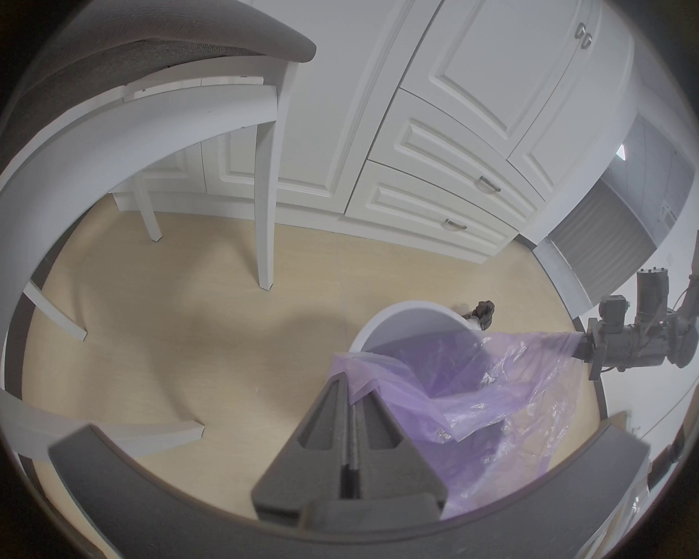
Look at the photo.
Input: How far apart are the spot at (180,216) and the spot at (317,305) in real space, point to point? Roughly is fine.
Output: 52 centimeters
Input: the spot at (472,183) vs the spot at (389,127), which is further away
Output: the spot at (472,183)
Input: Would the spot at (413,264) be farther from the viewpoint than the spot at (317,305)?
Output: yes
